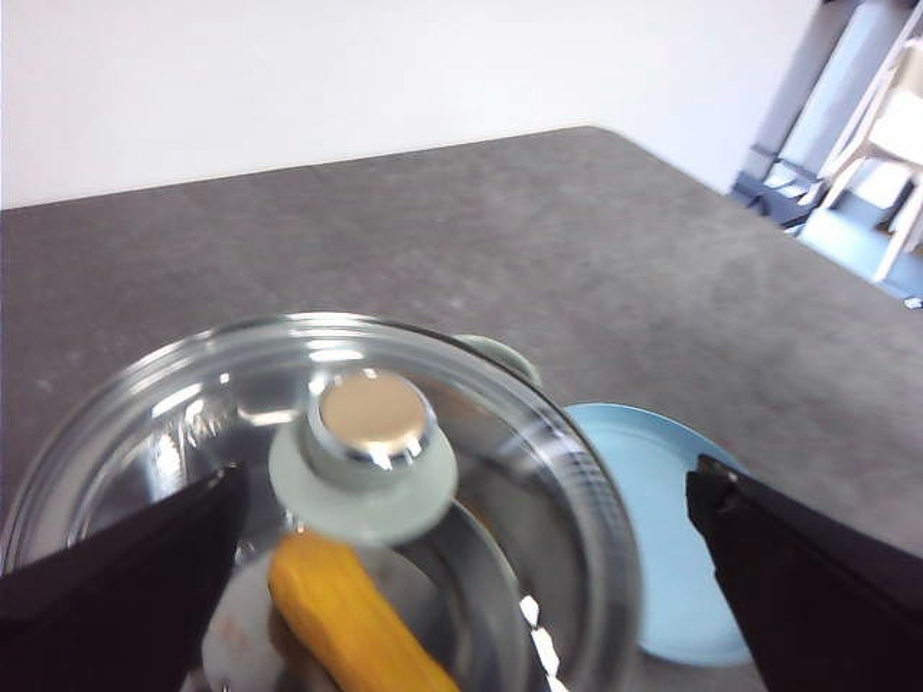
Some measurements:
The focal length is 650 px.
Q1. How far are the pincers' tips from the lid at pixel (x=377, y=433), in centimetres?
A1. 10.8

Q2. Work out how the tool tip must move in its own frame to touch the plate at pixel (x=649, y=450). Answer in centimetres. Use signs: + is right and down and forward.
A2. +14.0, +18.6, +34.1

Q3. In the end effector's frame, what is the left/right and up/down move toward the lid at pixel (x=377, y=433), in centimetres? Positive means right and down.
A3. -3.4, +4.0

